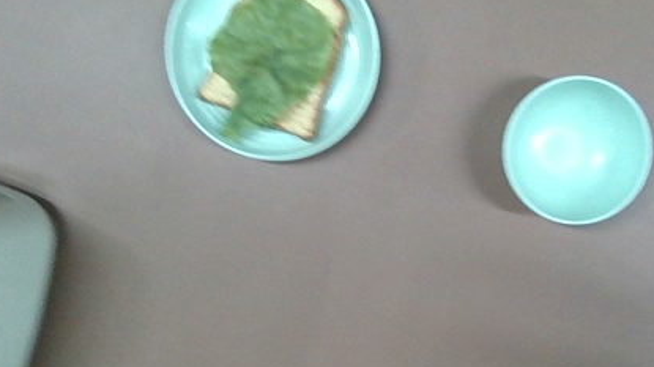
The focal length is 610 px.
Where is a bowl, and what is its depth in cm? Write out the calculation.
Position in the image: (577, 137)
Edges: (503, 150), (653, 150)
Span in pixels = 653 - 503 = 150 px
True span ~ 13.8 cm
Distance from the camera = focal length * true span / span in pixels = 610 * 13.8 / 150 = 56.1 cm
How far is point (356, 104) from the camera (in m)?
0.585
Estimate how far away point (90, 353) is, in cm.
62.7
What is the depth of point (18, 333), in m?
0.574
